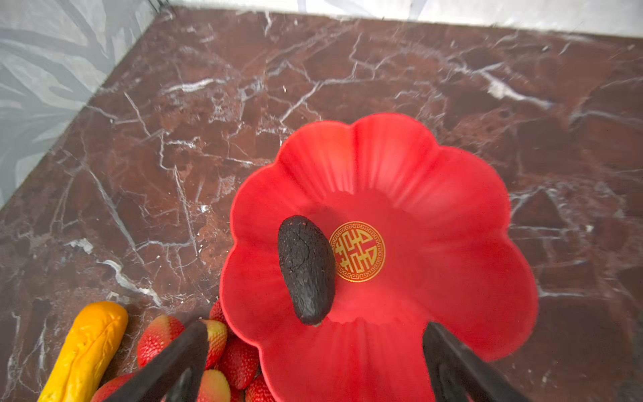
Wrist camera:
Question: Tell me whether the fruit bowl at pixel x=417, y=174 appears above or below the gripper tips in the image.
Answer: above

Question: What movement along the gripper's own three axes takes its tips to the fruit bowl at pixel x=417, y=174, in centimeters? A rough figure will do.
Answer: right 11cm; up 1cm; forward 16cm

